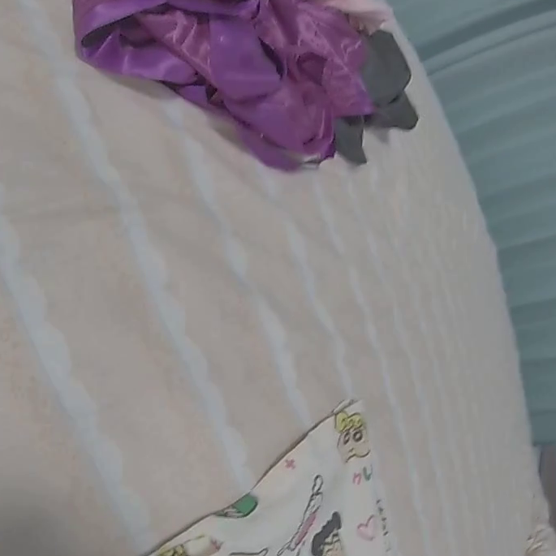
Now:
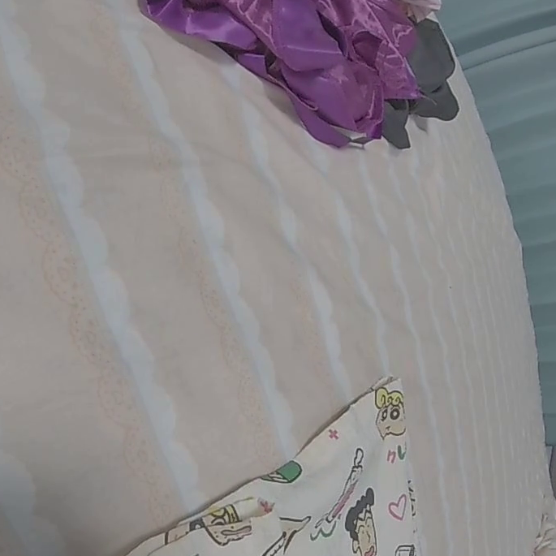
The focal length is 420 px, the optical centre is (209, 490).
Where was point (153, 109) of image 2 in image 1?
[90, 157]
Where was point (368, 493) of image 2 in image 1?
[334, 518]
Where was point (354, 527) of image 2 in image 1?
[320, 552]
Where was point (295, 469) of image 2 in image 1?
[250, 502]
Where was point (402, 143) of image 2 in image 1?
[359, 159]
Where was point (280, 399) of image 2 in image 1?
[232, 434]
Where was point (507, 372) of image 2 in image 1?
[485, 379]
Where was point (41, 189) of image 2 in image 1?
out of view
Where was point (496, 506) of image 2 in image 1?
[480, 513]
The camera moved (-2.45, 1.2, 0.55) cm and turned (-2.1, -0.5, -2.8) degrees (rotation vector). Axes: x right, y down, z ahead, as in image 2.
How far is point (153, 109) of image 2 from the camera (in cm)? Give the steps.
In image 1: (90, 157)
Lens distortion: too large to triangulate
Estimated depth: about 17.7 cm
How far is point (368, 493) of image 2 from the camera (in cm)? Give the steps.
In image 1: (334, 518)
Lens distortion: too large to triangulate
Estimated depth: about 31.8 cm
